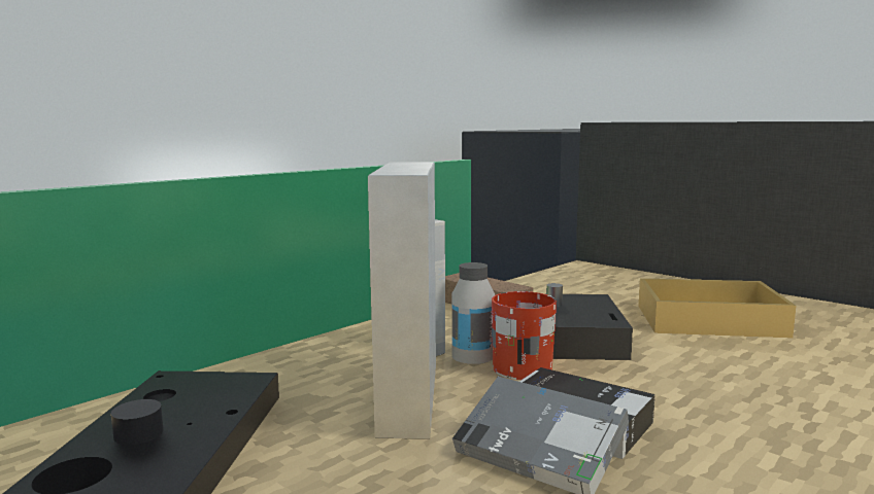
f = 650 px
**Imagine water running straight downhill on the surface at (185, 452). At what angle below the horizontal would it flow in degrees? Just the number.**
0

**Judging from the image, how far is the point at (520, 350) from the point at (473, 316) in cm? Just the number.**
6.6

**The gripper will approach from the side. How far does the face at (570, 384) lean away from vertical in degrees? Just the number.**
90

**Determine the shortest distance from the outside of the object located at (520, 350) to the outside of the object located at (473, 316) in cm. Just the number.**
0.6

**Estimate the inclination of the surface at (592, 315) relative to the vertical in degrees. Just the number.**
90

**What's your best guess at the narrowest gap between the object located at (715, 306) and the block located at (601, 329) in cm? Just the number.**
4.9

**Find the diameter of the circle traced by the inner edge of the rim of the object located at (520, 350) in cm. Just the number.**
6.1

